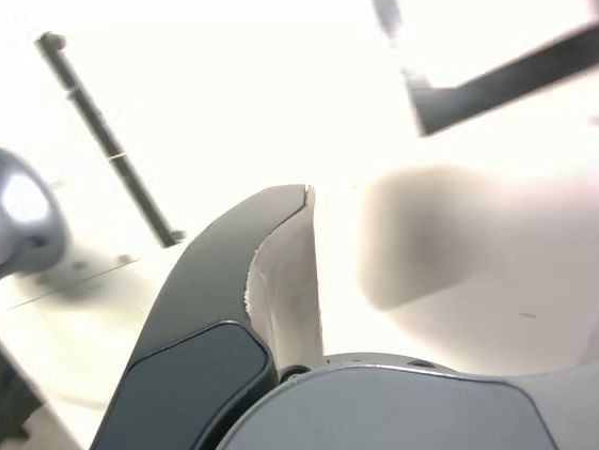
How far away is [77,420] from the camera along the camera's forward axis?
44.4 cm

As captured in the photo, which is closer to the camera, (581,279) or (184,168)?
(581,279)

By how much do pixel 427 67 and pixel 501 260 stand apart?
0.331 feet

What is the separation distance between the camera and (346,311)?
256mm

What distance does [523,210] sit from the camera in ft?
0.632

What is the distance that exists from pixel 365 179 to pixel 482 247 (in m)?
0.068

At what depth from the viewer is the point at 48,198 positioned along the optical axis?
30.7 centimetres

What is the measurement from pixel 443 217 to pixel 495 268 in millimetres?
38

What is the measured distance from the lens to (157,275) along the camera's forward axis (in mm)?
306

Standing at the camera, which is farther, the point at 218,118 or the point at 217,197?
the point at 217,197

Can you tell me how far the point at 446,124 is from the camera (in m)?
0.191

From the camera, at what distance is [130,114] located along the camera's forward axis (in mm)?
256

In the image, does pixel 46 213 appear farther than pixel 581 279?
Yes

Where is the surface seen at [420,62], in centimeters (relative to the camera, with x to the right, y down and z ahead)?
(5.4, -7.3, 18.5)

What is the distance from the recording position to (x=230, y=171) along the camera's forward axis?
246mm

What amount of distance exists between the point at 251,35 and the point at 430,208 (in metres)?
0.125

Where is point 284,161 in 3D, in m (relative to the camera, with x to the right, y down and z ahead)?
(-0.008, -0.035, 0.230)
